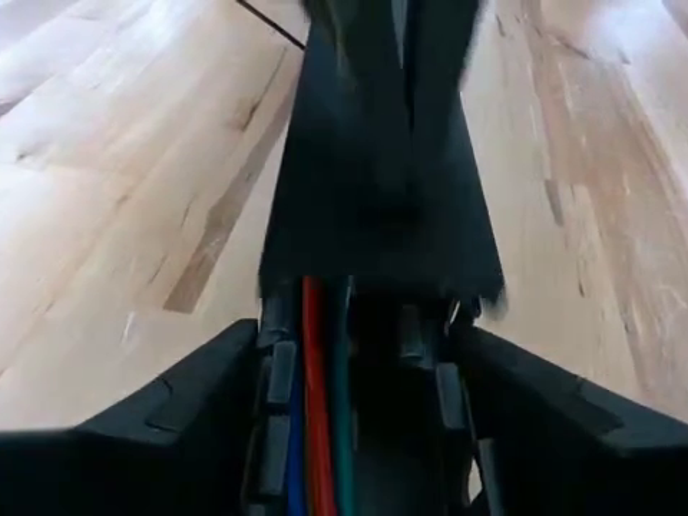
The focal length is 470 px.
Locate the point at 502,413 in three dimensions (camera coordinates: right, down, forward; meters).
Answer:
(0.027, 0.027, 0.081)

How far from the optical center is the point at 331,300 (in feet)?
0.30

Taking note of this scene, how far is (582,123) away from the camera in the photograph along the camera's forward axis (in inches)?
9.21

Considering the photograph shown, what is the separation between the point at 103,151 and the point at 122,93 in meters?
0.05

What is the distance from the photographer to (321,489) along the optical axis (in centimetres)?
7.2

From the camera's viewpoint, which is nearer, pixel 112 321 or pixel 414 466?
pixel 414 466

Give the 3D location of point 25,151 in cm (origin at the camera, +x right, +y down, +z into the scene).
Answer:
(-14.3, -4.8, 19.9)

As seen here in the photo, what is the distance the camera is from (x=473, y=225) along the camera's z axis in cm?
10.7

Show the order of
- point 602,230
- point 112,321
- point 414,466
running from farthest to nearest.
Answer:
point 602,230, point 112,321, point 414,466

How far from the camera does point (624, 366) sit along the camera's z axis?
141 millimetres

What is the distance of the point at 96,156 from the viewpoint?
0.657 ft

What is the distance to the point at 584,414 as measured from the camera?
0.213 feet

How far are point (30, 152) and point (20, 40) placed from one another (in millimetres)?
123

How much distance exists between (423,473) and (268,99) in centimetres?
20.6

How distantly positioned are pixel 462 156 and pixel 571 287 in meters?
0.07

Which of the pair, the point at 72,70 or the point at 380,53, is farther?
the point at 72,70

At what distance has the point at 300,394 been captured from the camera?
0.08 metres
